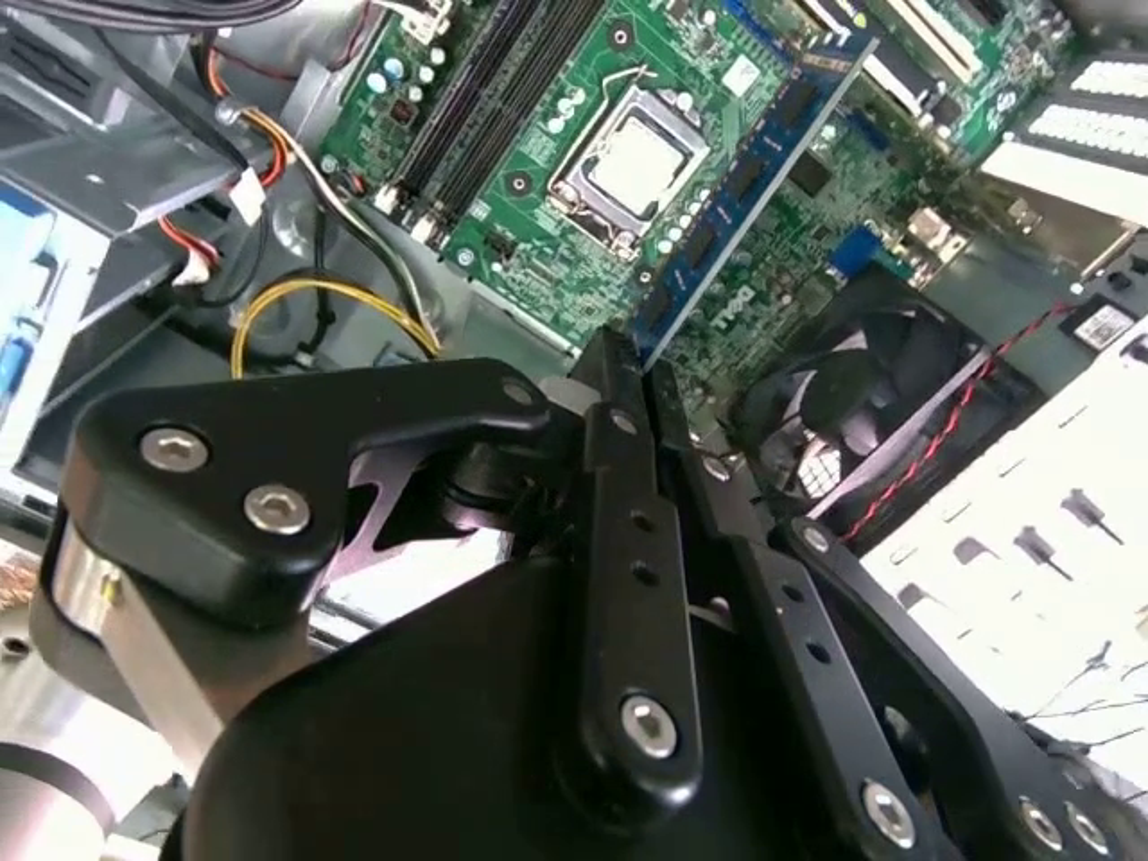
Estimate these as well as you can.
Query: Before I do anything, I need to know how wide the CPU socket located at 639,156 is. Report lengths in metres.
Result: 0.048 metres.
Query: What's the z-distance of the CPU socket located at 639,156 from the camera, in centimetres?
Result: 31.7 centimetres.
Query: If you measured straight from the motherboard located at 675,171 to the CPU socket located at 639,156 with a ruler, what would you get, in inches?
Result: 0.7 inches.
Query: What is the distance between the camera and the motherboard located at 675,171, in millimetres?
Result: 320 millimetres.
